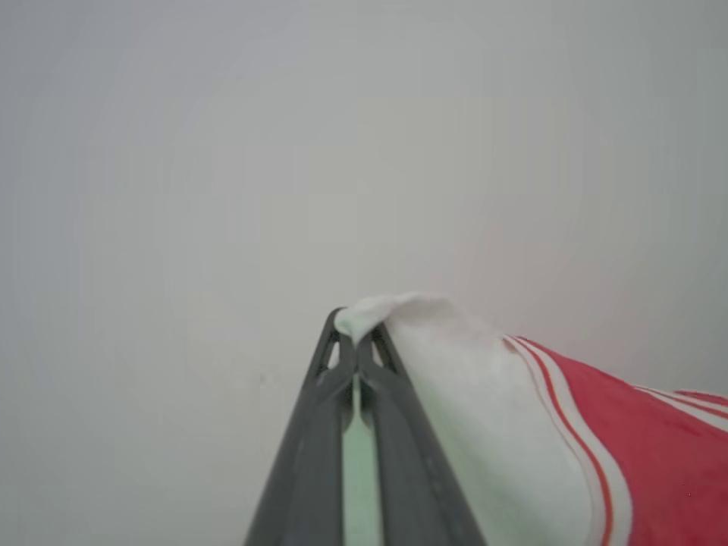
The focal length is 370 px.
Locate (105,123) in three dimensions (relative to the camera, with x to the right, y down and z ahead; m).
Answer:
(-0.227, -0.132, 0.320)

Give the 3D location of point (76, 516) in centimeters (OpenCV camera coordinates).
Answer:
(-26.1, 22.2, 30.9)

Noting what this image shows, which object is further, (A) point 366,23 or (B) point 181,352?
(A) point 366,23

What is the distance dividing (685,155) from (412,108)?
0.30 metres

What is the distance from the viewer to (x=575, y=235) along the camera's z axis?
1.126 ft

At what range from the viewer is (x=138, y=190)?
11.91 inches

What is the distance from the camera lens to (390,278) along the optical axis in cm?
31.4

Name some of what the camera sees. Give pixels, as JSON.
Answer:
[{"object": "garment", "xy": [691, 470]}]

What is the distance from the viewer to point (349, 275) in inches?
12.23

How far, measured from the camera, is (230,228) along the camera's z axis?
0.30m

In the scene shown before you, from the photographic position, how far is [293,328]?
31.0 cm

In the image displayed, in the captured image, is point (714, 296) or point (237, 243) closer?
point (237, 243)

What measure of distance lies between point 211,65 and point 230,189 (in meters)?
0.13

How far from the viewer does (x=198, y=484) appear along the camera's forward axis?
313 mm

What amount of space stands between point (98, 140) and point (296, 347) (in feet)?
0.82

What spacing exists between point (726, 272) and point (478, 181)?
0.32 m

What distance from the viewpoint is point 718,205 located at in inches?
15.69
